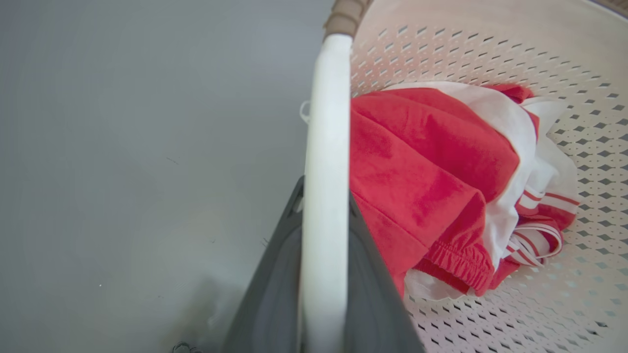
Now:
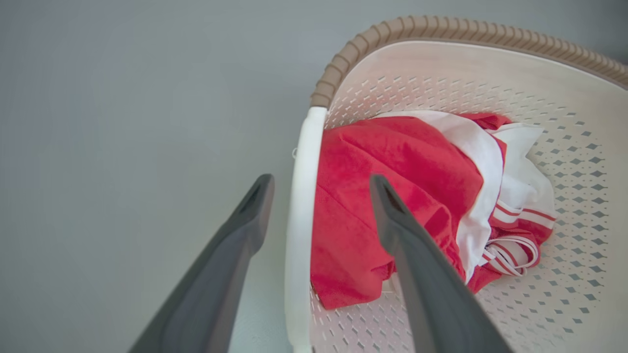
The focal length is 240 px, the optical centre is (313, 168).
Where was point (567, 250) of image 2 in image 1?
[593, 236]
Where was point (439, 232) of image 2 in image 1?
[473, 222]
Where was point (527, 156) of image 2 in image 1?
[547, 134]
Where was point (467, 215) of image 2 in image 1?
[494, 202]
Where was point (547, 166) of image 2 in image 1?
[569, 145]
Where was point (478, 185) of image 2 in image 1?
[513, 165]
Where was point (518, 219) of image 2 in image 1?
[538, 205]
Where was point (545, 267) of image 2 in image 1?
[568, 256]
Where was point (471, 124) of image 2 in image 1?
[499, 95]
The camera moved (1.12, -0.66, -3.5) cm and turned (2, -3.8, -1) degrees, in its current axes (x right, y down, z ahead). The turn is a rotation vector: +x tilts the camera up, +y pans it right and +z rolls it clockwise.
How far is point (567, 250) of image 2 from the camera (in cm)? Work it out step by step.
Match in image 1: (593, 236)
Lens distortion: too large to triangulate
Depth ≈ 18.8 cm
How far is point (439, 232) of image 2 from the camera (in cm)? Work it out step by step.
Match in image 1: (473, 222)
Lens distortion: small
With the camera's turn undone = (473, 222) rotated by (-2, 3.8, 1) degrees = (498, 237)
Shift in x = 498 − 439 = 59 px
Pixels from centre = 498 − 313 = 185 px
Depth = (focal length × move right − pixels from centre × move ahead) / shift = (240 × 1.12 − 185 × (-3.5)) / 59 = (268.8 − (-647.5)) / 59 = 916.3 / 59 = 15.5 cm
